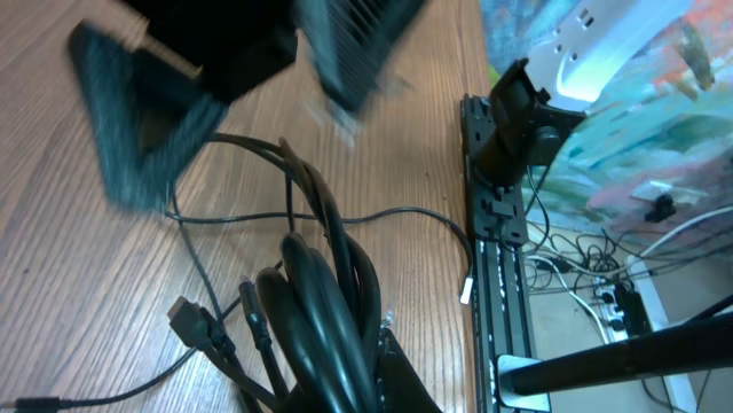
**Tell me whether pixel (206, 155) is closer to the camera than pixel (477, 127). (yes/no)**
yes

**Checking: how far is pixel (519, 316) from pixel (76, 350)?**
about 0.417 meters

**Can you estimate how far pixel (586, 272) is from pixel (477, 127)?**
about 1.291 meters

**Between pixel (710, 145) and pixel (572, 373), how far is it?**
about 1.320 meters

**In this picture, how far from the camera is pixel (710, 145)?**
about 1.164 meters

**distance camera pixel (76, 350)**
about 0.312 meters

